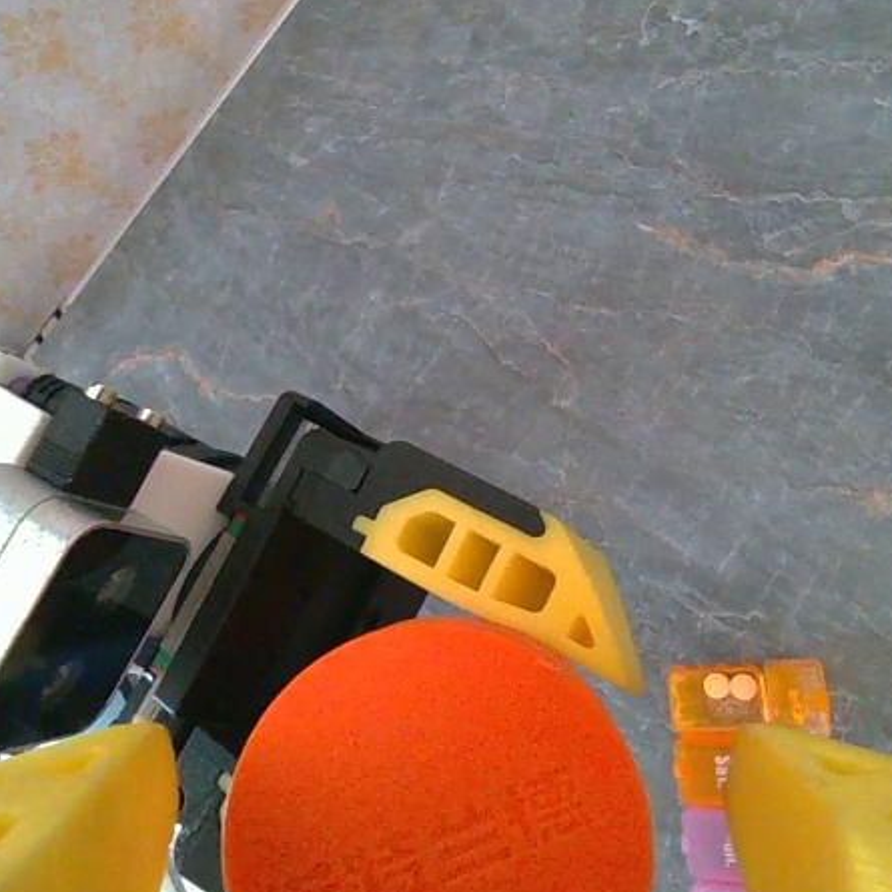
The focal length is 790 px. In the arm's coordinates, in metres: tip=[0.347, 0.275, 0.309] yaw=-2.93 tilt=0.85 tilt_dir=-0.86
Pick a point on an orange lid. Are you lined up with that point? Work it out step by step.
Orange lid: at (437, 794)
Where the gripper would land if it went straight down: (452, 761)
Gap right in the picture: about 0.002 m
Gap up in the picture: about -0.002 m
Picture right, in the arm's axes = (cos(yaw), sin(yaw)) = (cos(-2.93), sin(-2.93)) = (-0.978, -0.210)
Picture up, in the arm's axes = (-sin(yaw), cos(yaw)) = (0.210, -0.978)
Move = gap right * picture right + gap up * picture up = 0.002 * (-0.978, -0.210) + (-0.002) * (0.210, -0.978) = (-0.002, 0.002) m
New position = tip + move = (0.347, 0.275) + (-0.002, 0.002) = (0.345, 0.277) m
Length of the move = sqrt((-0.002)^2 + 0.002^2) = 0.003 m
Lined up (within 0.02 m)? 0.003 < 0.02, so yes
